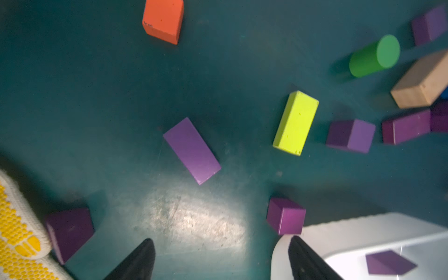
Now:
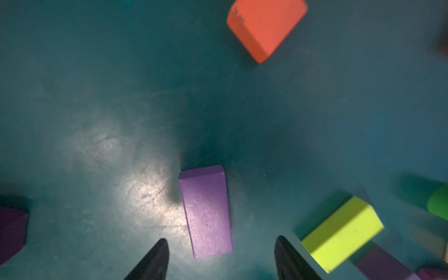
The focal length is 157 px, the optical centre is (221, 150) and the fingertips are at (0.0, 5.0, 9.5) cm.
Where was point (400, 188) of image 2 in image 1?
[327, 75]
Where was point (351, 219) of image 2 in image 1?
[291, 107]
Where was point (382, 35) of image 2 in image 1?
out of view
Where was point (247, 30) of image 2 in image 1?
[157, 30]
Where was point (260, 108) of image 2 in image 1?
[193, 70]
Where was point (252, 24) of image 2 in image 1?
[157, 25]
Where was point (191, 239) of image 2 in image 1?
[192, 174]
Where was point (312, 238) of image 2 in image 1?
[277, 137]
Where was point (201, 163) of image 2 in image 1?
[174, 122]
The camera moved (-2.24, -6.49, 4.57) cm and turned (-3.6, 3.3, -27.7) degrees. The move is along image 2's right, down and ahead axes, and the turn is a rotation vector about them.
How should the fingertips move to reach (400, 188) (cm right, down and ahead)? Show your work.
Match in image 1: (327, 75)
Lens distortion: small, but non-square pixels can throw off triangulation
Depth ~ 13.8 cm
Right of the camera ~ 15.9 cm
Down from the camera ~ 3.0 cm
Offset = (right, down, depth) - fingertips = (15.9, 3.0, 13.8) - (0.0, 5.0, 9.5) = (15.9, -2.0, 4.3) cm
Between the fingers? no
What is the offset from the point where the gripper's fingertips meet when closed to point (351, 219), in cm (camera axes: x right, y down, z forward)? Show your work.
Match in image 1: (291, 107)
Lens distortion: small, but non-square pixels can throw off triangulation
Depth ~ 12.1 cm
Right of the camera ~ 10.1 cm
Down from the camera ~ 4.9 cm
Offset = (right, down, depth) - fingertips = (10.1, 4.9, 12.1) - (0.0, 5.0, 9.5) = (10.1, -0.1, 2.6) cm
Between the fingers? no
